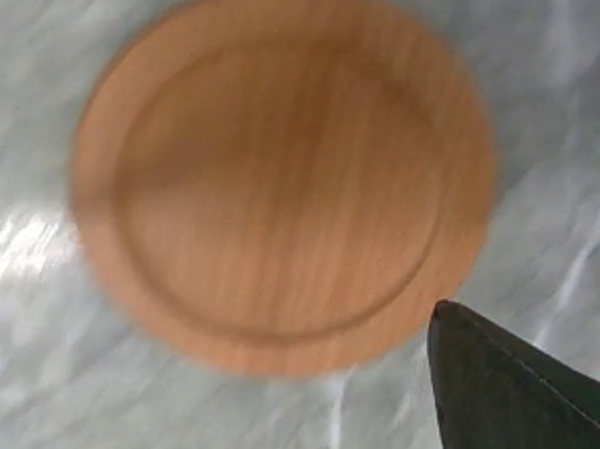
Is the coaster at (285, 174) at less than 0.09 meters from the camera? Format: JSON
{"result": false}
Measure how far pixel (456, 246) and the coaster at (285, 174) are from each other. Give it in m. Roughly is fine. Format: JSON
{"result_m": 0.04}
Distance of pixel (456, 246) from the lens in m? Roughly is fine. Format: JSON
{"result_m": 0.18}
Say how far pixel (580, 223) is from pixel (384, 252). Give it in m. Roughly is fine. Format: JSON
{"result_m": 0.05}
